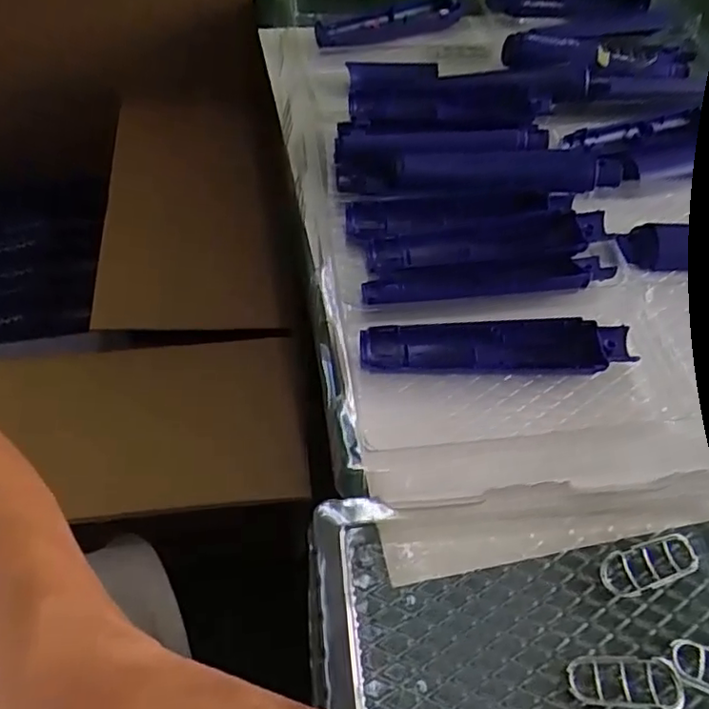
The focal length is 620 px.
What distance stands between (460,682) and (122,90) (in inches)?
27.84

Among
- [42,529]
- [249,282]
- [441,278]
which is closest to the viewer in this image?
[42,529]

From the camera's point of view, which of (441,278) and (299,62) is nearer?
(441,278)

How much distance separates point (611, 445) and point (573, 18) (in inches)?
21.57

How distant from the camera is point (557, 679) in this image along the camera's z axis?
29.4 cm

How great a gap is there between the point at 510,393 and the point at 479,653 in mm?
153

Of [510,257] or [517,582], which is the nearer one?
[517,582]

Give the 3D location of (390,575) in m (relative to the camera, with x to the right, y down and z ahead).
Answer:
(0.018, 0.113, 0.316)

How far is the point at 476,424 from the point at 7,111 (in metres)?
0.69

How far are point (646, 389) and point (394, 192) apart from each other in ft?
0.73

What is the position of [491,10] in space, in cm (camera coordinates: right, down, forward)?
(15.2, -38.2, 68.6)

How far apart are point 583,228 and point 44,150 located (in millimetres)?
666

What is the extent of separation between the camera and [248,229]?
92.2 centimetres

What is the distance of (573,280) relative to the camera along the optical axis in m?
0.42

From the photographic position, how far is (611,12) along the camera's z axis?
2.231 ft

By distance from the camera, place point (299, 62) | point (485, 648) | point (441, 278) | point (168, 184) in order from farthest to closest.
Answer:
point (168, 184)
point (299, 62)
point (441, 278)
point (485, 648)

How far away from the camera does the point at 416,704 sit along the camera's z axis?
0.930 ft

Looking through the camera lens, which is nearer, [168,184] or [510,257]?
[510,257]

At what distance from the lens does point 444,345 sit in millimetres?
396

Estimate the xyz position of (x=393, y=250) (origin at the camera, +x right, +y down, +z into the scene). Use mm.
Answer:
(28, -75, 443)

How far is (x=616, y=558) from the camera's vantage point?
0.32 meters

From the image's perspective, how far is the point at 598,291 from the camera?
0.43 meters

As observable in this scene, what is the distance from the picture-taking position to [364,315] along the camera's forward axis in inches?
15.79
